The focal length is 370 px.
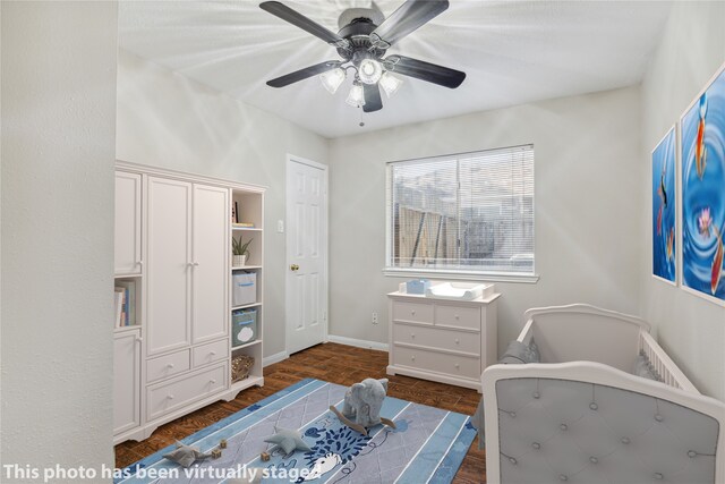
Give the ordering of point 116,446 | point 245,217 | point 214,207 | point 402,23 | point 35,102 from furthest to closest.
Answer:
point 245,217 > point 214,207 > point 116,446 > point 402,23 > point 35,102

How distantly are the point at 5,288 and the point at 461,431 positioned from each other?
243 cm

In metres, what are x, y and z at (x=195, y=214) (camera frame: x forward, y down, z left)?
(2.61, -0.19, 1.17)

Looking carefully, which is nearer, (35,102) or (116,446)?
(35,102)

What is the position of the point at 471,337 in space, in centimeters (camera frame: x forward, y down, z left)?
(310, 79, -91)

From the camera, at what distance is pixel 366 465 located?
6.66 ft

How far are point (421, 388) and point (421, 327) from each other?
51cm

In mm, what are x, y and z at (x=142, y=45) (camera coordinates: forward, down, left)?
(2408, -1265, 1423)

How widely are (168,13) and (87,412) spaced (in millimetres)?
2141

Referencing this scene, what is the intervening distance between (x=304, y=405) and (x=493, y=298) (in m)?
1.77

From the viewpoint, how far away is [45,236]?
63 centimetres

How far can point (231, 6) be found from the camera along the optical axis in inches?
77.9

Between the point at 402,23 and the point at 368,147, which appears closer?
the point at 402,23

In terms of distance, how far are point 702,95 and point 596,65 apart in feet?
5.06

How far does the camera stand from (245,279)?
3.01 meters

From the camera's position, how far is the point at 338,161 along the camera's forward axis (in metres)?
4.44

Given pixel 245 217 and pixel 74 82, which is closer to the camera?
pixel 74 82

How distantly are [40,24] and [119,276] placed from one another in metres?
1.86

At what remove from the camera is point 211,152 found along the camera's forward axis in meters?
3.11

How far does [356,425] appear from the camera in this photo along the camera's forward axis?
93.3 inches

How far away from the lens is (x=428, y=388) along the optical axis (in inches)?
122

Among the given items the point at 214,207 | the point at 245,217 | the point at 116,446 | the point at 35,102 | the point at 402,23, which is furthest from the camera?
the point at 245,217

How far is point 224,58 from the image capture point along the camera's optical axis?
2582 mm
